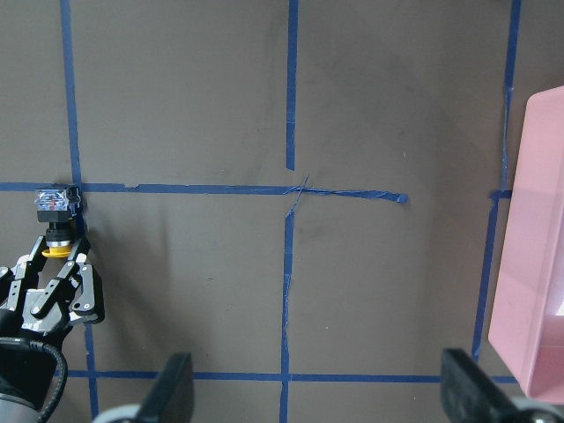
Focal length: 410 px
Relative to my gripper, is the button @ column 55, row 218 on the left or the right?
left

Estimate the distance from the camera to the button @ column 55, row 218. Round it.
44 cm

